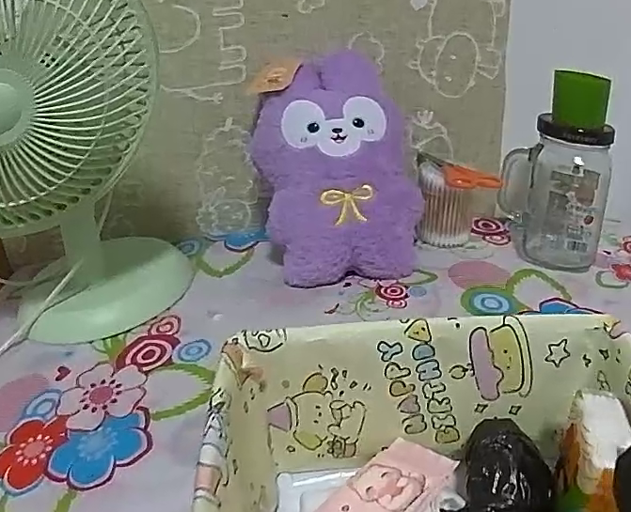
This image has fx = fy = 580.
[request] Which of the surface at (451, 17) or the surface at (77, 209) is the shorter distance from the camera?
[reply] The surface at (77, 209)
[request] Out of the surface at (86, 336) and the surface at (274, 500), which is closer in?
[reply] The surface at (274, 500)
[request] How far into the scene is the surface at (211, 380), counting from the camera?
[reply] 395 mm
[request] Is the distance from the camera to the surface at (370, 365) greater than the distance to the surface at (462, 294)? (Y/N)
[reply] N
